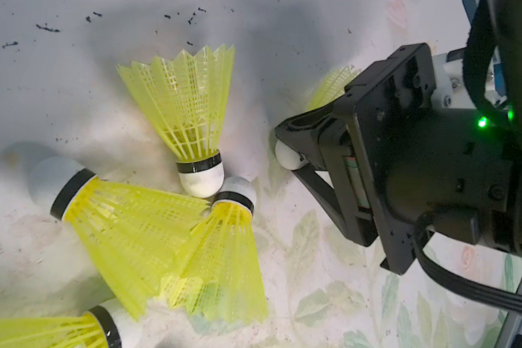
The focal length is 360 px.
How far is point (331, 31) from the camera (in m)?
0.312
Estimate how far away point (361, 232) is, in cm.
18.9
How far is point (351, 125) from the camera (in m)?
0.156
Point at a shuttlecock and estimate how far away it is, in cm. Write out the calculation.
Position in the image: (132, 225)
Edge pixels: (28, 180), (175, 262)
Apparent size = sqrt((175 - 28)^2 + (262 - 180)^2) = 168 px
Real size: about 7.9 cm
Distance from the camera = focal length * real size / apparent size = 360 * 7.9 / 168 = 16.9 cm
